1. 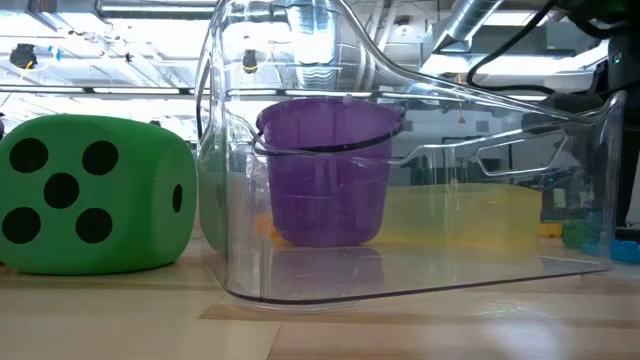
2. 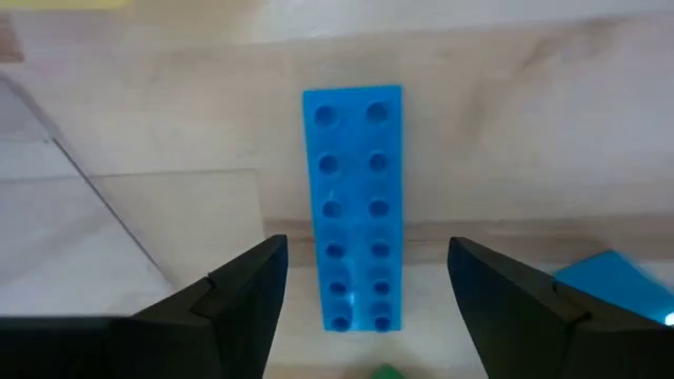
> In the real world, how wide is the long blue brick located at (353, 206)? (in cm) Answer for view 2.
It measures about 3.2 centimeters.
